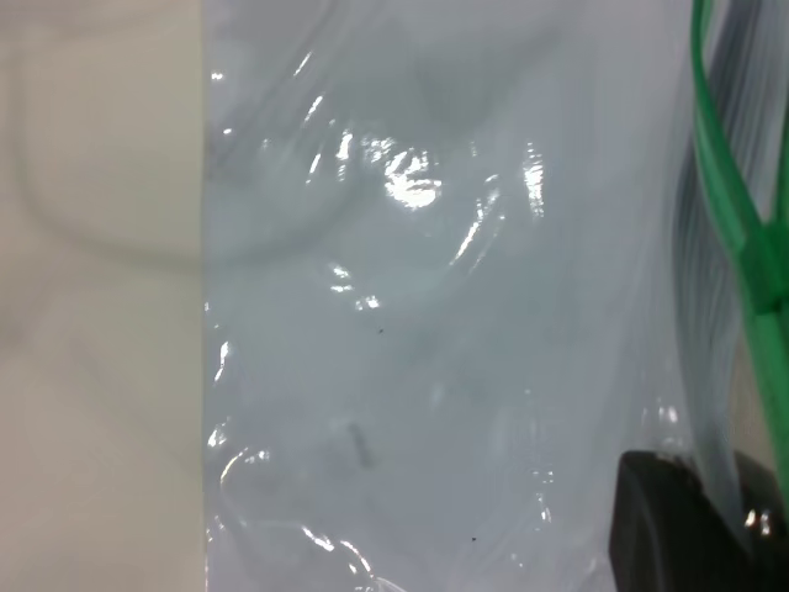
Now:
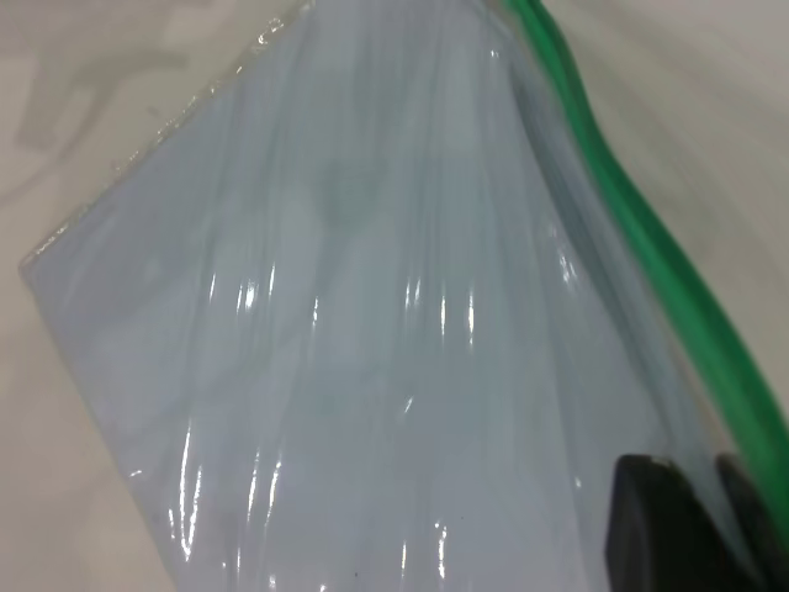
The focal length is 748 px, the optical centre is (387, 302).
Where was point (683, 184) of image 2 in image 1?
out of view
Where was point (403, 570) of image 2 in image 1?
hidden
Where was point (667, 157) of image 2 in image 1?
out of view
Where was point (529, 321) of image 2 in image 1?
out of view
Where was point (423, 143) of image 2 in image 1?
out of view
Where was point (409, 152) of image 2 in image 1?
out of view
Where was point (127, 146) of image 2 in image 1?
out of view
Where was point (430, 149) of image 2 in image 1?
out of view
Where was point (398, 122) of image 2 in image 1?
out of view
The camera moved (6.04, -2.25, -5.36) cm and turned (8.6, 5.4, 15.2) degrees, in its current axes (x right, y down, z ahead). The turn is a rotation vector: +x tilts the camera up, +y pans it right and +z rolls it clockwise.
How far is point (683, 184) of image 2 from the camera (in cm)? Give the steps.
Same point in image 1: out of view, so can't triangulate
Estimated depth ≈ 24.5 cm
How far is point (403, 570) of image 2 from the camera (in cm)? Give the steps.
Same point in image 1: hidden, so can't triangulate
Estimated depth ≈ 24.8 cm
